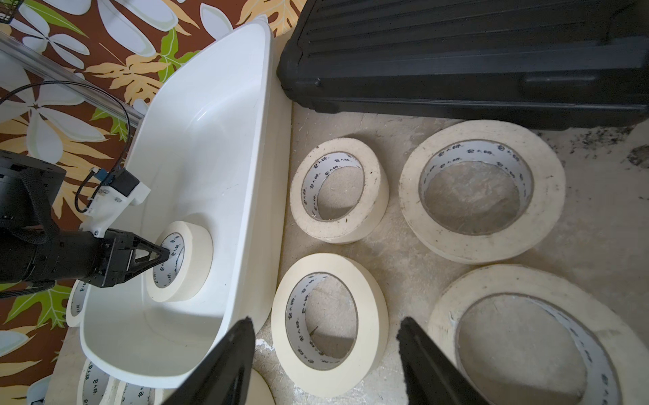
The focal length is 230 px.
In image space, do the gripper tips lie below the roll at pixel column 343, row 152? yes
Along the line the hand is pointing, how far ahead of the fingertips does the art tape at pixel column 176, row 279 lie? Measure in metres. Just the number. 0.189
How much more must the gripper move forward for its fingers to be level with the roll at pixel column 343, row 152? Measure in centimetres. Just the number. 20.0
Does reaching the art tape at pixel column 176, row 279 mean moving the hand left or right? left
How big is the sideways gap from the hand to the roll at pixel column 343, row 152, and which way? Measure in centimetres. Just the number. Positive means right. 2.2
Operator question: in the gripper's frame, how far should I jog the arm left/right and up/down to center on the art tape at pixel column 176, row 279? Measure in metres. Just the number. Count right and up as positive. -0.218, -0.158
